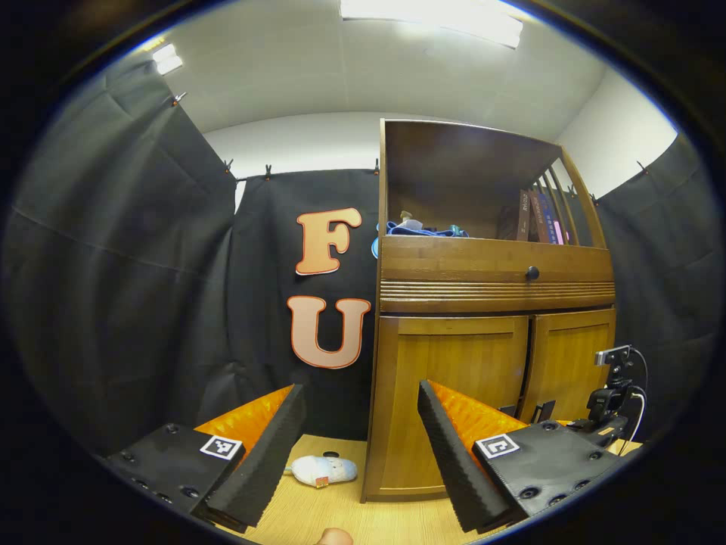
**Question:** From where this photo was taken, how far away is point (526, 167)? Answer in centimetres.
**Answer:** The distance from the camera to point (526, 167) is 62.7 centimetres.

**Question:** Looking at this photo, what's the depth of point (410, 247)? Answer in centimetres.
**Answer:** Seen from the camera, point (410, 247) lies at a depth of 40.6 centimetres.

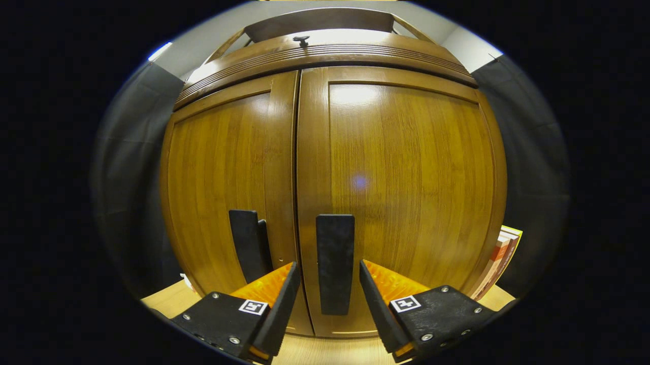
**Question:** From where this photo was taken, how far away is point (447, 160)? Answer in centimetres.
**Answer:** The distance from the camera to point (447, 160) is 14.7 centimetres.

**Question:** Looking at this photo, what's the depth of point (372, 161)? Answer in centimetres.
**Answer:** Seen from the camera, point (372, 161) lies at a depth of 15.9 centimetres.

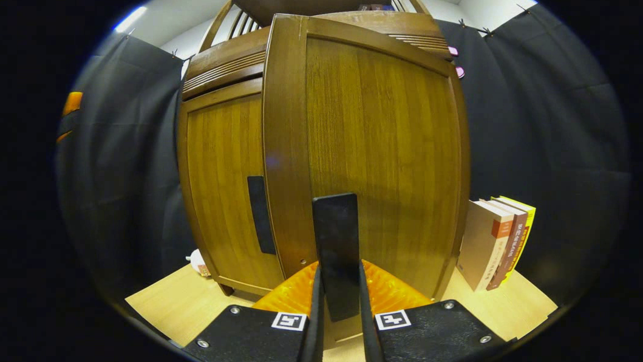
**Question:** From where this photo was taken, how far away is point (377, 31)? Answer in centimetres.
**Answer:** The distance from the camera to point (377, 31) is 23.6 centimetres.

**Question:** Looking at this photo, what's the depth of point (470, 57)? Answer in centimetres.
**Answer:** Seen from the camera, point (470, 57) lies at a depth of 60.6 centimetres.

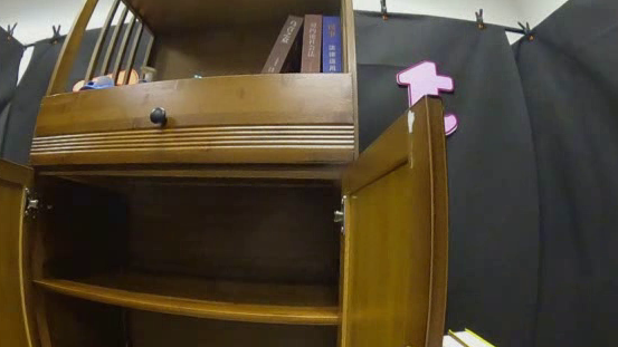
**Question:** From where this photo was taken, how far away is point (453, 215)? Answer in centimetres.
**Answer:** The distance from the camera to point (453, 215) is 102.8 centimetres.

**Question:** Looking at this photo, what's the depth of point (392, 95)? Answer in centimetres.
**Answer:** Seen from the camera, point (392, 95) lies at a depth of 113.9 centimetres.

